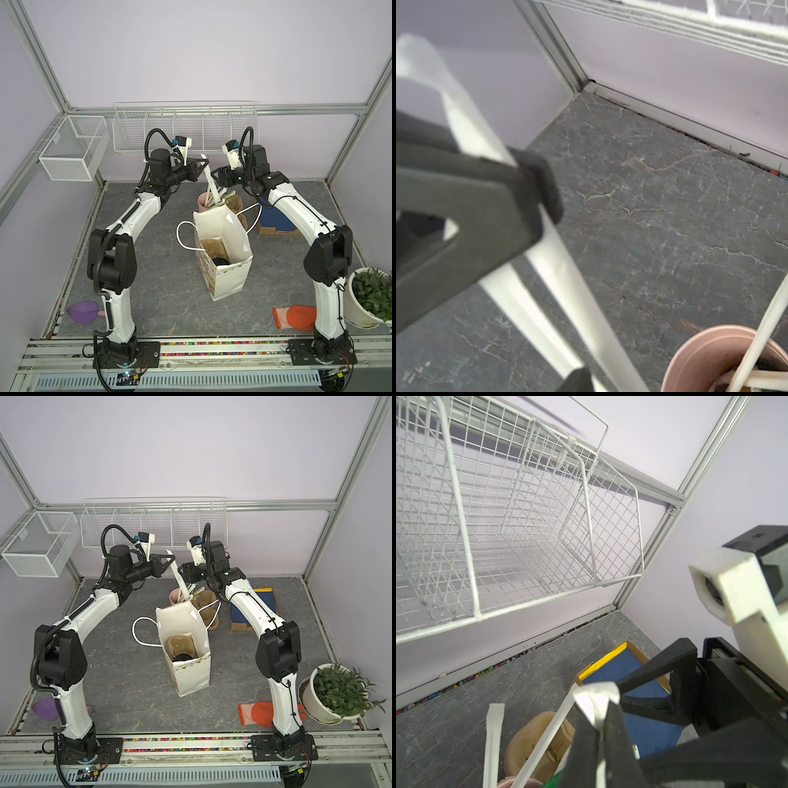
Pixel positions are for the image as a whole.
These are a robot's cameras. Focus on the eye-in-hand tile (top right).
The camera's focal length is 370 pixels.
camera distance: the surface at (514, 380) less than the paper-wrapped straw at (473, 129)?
no
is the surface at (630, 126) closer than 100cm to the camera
yes
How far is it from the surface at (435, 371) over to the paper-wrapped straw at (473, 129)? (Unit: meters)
0.501m
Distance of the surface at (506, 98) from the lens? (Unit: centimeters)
70.1cm
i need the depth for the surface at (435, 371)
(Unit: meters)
0.514m
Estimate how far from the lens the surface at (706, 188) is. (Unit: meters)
0.448m
